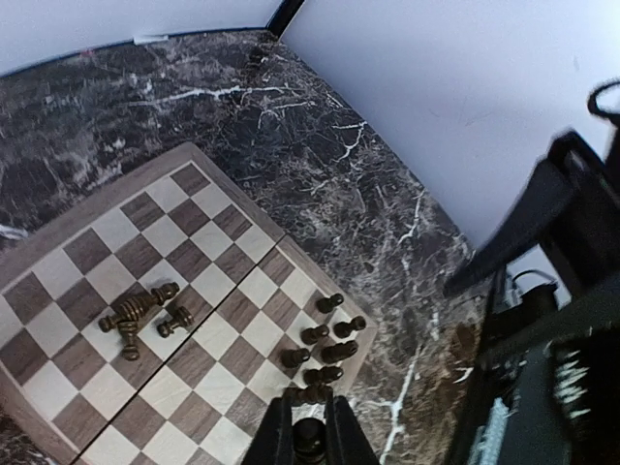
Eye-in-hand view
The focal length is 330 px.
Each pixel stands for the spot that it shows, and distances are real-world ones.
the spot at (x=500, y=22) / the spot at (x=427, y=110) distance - 24.0 cm
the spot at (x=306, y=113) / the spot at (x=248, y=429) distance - 45.9 cm
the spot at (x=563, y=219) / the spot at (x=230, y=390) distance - 25.1 cm
